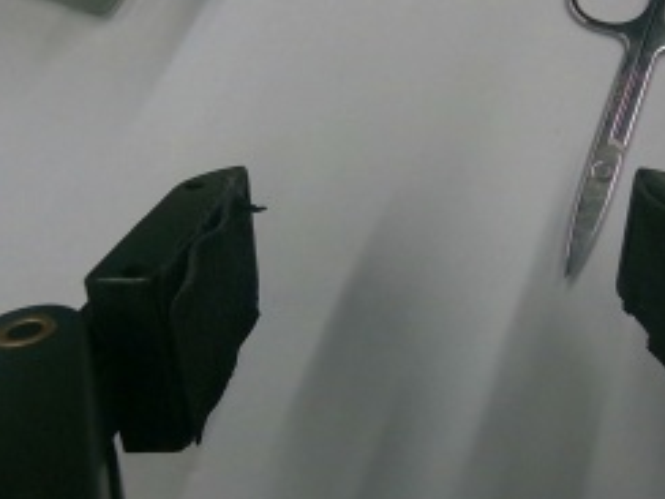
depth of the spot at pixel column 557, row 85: 13cm.
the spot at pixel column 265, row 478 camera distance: 12cm.
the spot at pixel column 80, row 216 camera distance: 14cm.
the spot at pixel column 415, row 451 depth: 11cm.
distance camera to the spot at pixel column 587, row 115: 13cm.
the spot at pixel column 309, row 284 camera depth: 13cm.
